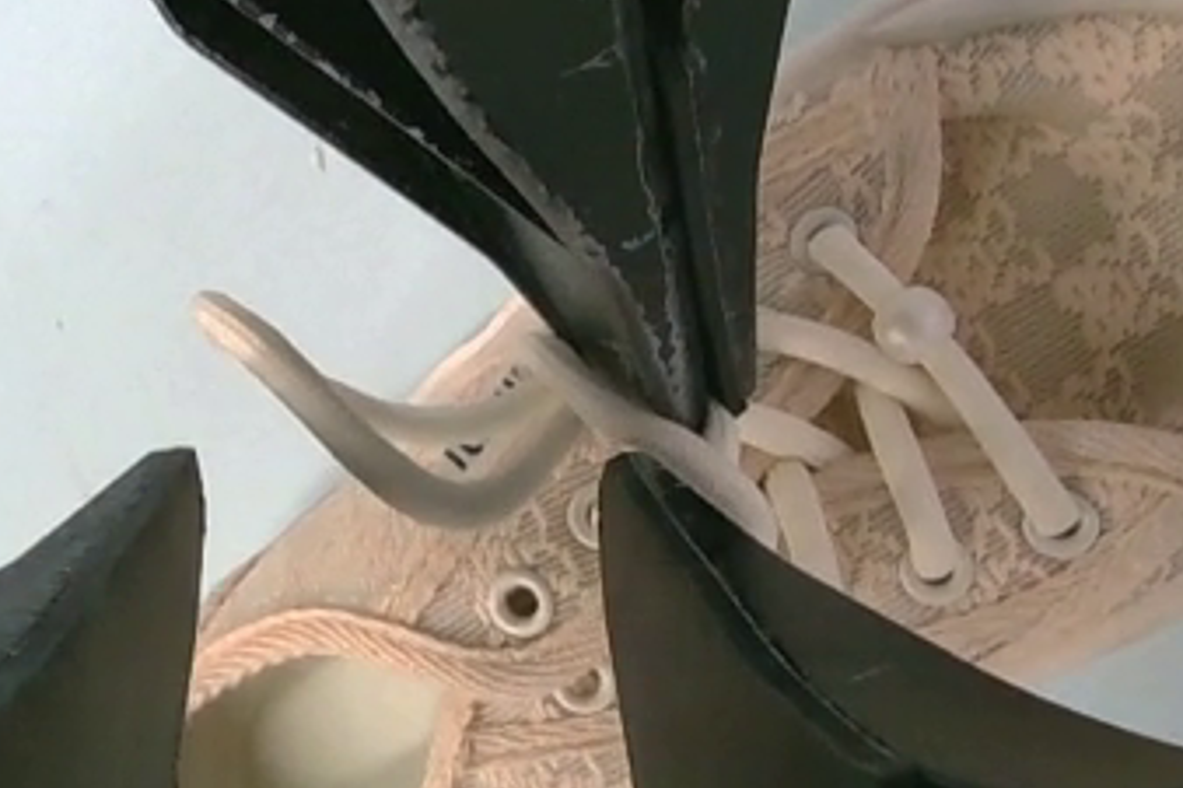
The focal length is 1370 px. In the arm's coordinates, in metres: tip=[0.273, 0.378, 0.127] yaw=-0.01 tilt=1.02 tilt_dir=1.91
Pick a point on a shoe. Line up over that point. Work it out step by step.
Shoe: at (1135, 250)
Spot straight below the gripper: (401, 471)
Error right in the image ≈ 0.071 m
Error up in the image ≈ 0.027 m
Image right, in the arm's axes = (cos(yaw), sin(yaw)) = (cos(-0.01), sin(-0.01)) = (1.000, -0.010)
Image up, in the arm's axes = (-sin(yaw), cos(yaw)) = (0.010, 1.000)
Move = error right · image right + error up · image up = 0.071 · (1.000, -0.010) + 0.027 · (0.010, 1.000) = (0.071, 0.026) m
Goal = tip + move = (0.273, 0.378) + (0.071, 0.026) = (0.344, 0.404) m
Distance to move = √(0.071² + 0.026²) = 0.076 m
Lined up to begin with (within 0.02 m)? 0.076 ≥ 0.02, so no
